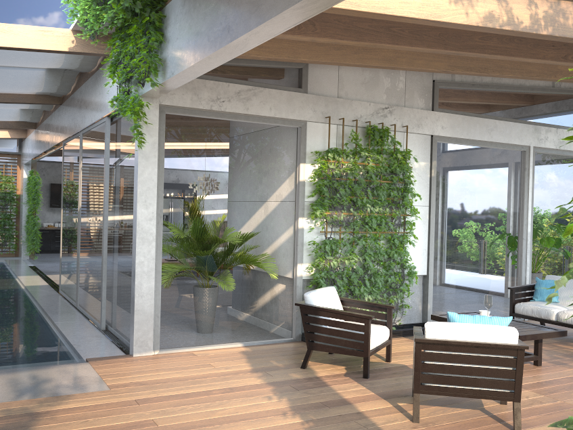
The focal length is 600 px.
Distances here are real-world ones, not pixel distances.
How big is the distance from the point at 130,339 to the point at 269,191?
226 cm

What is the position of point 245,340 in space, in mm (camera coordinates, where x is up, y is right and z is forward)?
(-1445, -477, 6925)

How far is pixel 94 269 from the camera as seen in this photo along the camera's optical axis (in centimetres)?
816

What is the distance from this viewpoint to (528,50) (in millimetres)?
7031

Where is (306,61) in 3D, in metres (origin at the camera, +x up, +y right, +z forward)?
(1.71, 0.22, 6.70)

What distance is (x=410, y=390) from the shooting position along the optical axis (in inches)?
209

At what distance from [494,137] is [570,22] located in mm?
2772

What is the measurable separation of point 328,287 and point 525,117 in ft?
15.6

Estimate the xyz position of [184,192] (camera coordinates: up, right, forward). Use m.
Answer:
(0.24, -1.11, 6.54)

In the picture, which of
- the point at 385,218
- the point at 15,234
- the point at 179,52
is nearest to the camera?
the point at 179,52

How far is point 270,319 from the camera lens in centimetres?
708

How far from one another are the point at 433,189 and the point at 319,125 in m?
1.98

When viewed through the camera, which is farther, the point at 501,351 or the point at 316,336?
the point at 316,336

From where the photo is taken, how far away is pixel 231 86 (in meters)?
6.73

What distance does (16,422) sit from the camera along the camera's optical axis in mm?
4266

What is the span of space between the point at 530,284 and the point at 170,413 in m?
5.85

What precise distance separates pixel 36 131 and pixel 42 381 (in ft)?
35.0

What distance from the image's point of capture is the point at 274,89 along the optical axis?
701cm

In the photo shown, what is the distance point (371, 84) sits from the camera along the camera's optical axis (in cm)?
769

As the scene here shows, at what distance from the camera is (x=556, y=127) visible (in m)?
9.39

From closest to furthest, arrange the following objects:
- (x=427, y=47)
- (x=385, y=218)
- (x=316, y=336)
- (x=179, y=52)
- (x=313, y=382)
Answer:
(x=179, y=52) → (x=313, y=382) → (x=316, y=336) → (x=427, y=47) → (x=385, y=218)

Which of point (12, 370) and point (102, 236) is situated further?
point (102, 236)

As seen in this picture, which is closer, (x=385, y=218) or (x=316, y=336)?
(x=316, y=336)
